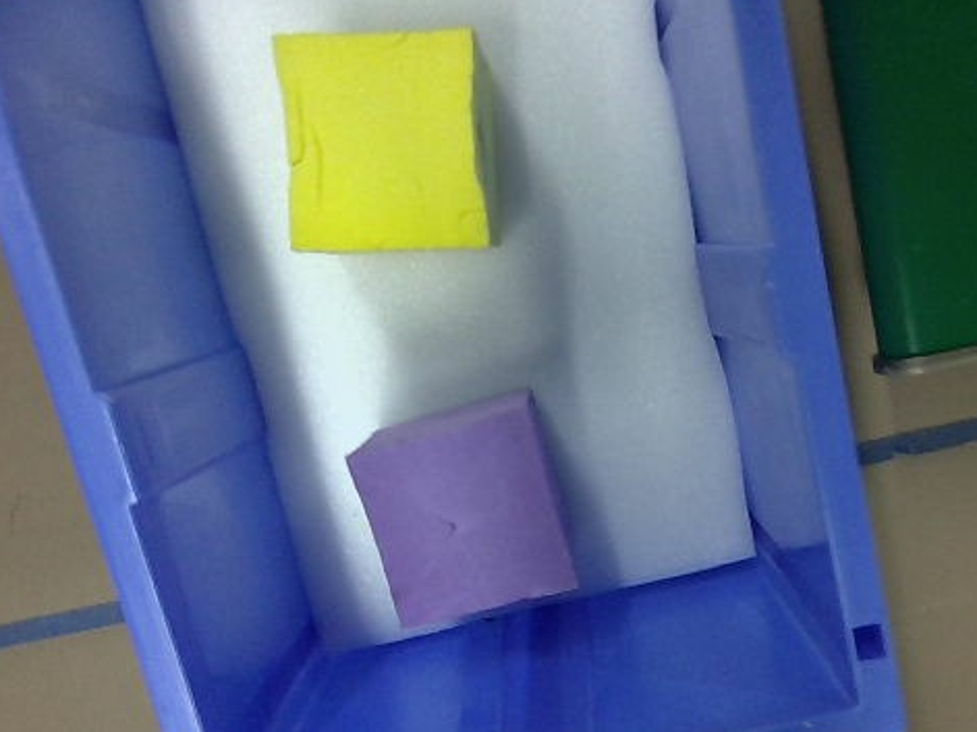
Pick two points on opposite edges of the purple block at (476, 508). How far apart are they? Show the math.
Physical span ≈ 5.8 cm
Edge pixels: (376, 536), (554, 488)
Apparent span = sqrt((554 - 376)^2 + (536 - 488)^2) = 184 px
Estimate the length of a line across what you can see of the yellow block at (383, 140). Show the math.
Physical span ≈ 6.0 cm
Edge pixels: (380, 33), (387, 247)
Apparent span = sqrt((387 - 380)^2 + (247 - 33)^2) = 214 px
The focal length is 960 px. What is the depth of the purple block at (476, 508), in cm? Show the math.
Depth = focal length * physical span / apparent span = 960 * 5.8 / 184 = 30.3 cm
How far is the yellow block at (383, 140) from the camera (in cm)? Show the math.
Depth = focal length * physical span / apparent span = 960 * 6.0 / 214 = 26.9 cm
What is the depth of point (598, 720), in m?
0.289
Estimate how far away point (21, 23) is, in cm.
25.1
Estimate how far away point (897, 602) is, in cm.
40.6
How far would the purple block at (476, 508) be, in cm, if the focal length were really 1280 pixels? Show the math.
Depth = focal length * physical span / apparent span = 1280 * 5.8 / 184 = 40.3 cm
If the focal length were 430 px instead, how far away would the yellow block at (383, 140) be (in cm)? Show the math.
Depth = focal length * physical span / apparent span = 430 * 6.0 / 214 = 12.1 cm
